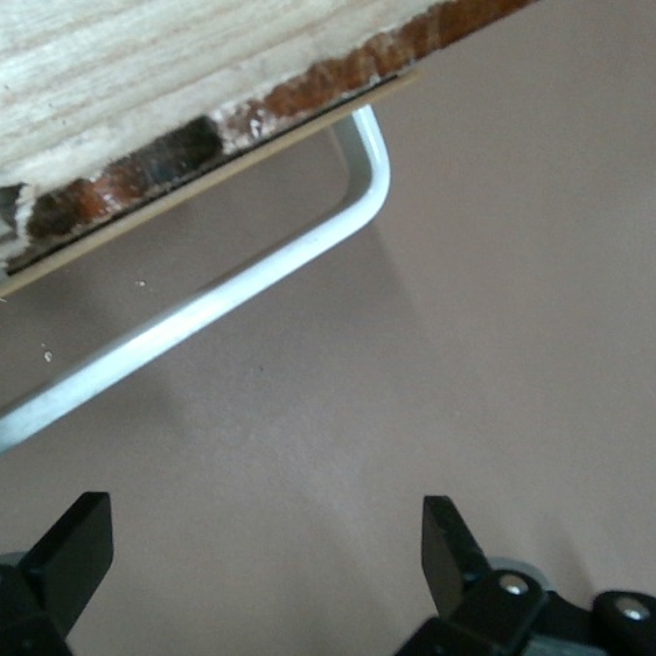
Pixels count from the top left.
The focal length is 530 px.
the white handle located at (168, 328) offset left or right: left by 2.2 centimeters
